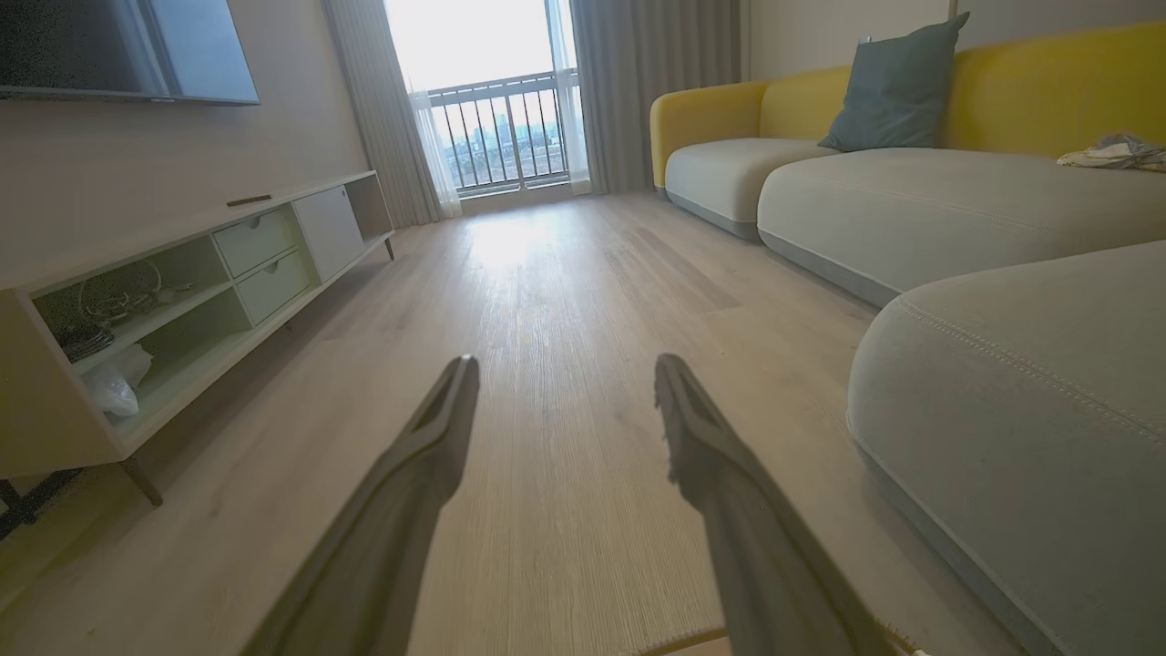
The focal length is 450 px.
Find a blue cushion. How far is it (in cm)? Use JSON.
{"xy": [896, 87], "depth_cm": 150.7}
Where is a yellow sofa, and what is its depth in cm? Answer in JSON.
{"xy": [710, 113], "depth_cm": 267.7}
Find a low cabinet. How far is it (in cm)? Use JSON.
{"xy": [183, 272], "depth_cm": 117.2}
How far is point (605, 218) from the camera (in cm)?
280.0
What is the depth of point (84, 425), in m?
0.772
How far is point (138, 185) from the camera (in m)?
1.336
